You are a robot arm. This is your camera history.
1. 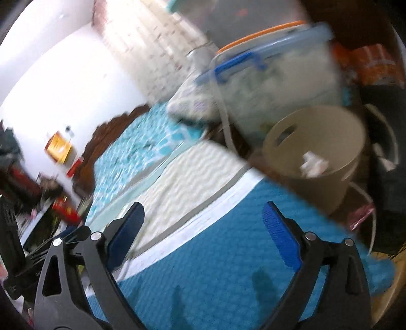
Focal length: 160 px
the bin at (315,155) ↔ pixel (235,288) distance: 0.357 metres
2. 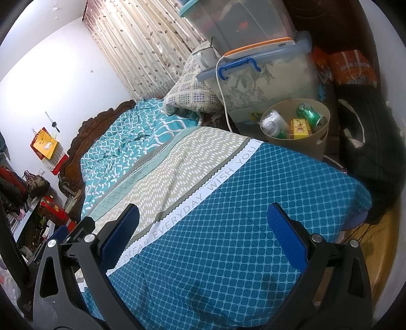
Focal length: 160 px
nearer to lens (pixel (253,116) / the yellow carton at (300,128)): The yellow carton at (300,128)
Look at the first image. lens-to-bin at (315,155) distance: 0.327 metres
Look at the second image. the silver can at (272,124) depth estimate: 0.383 metres
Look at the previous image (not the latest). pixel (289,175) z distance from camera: 0.217 metres
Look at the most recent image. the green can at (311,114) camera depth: 0.333 metres
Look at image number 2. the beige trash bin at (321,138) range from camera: 0.309 metres
